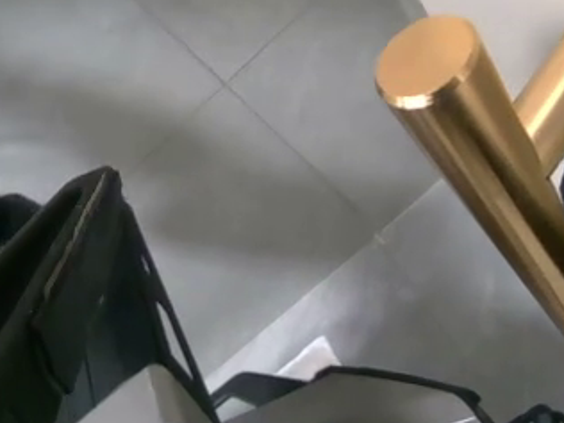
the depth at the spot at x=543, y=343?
Looks like 27.1 in.

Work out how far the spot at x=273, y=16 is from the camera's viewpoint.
Its depth is about 24.0 in.

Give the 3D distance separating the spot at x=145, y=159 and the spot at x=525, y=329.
Looks like 19.8 in.

